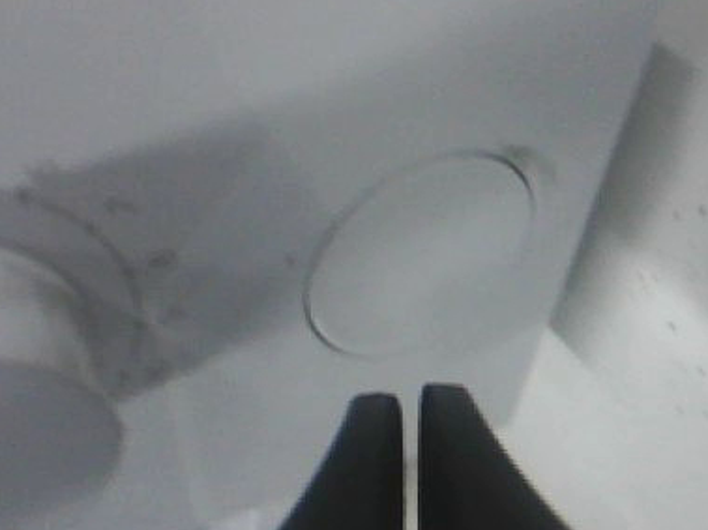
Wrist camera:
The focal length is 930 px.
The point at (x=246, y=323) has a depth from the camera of 116 mm.
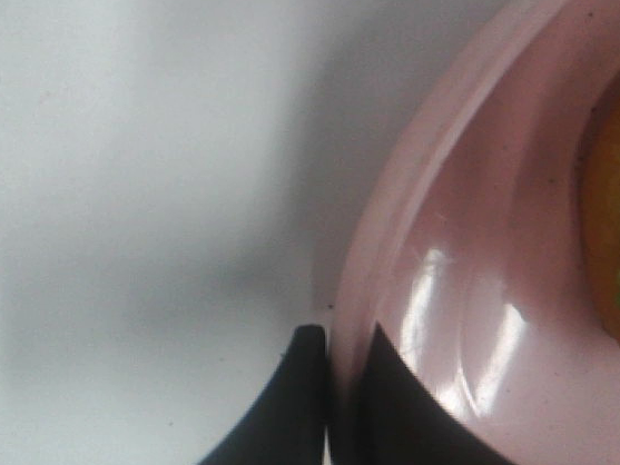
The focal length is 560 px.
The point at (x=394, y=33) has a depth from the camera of 119 mm.
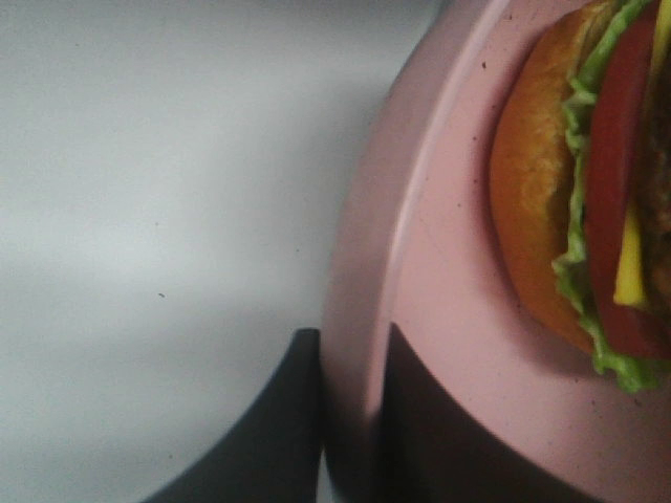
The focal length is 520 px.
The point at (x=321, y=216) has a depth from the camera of 232 mm.
